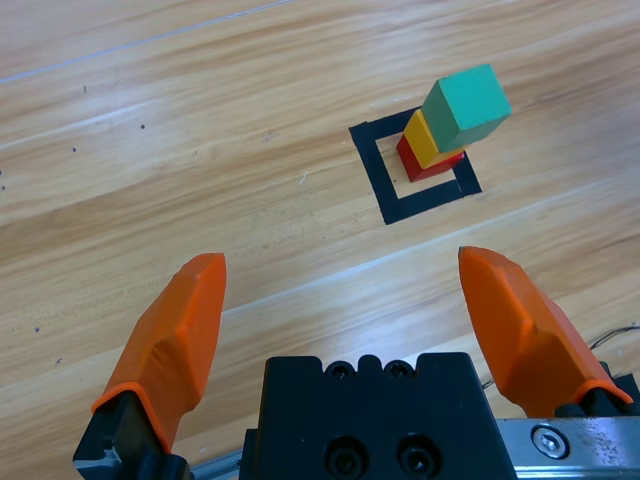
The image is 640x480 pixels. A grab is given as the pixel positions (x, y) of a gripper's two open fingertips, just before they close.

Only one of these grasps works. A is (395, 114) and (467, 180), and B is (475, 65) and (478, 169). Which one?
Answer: B

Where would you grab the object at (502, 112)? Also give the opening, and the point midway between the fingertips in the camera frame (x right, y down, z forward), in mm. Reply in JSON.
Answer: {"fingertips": [[428, 69], [470, 172]], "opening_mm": 87, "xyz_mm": [98, -93, 296]}

